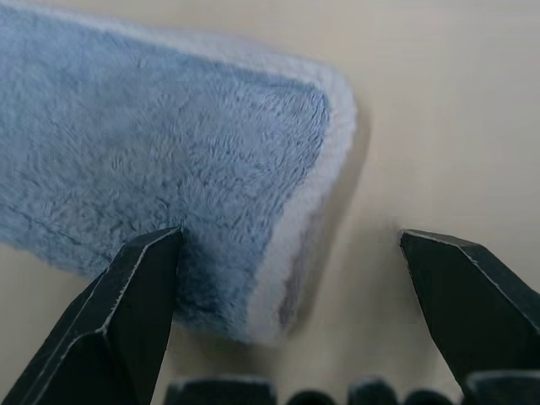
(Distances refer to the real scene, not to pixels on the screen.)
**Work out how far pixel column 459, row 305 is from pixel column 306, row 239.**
4.0cm.

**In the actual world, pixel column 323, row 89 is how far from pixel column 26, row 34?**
12.8cm.

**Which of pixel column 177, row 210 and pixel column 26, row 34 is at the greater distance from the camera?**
Pixel column 26, row 34.

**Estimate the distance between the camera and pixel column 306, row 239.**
9.5cm.

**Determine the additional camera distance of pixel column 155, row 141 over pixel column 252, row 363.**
2.1cm.

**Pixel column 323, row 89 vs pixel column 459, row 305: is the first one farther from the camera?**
Yep.

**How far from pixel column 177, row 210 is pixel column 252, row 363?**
4.7cm.

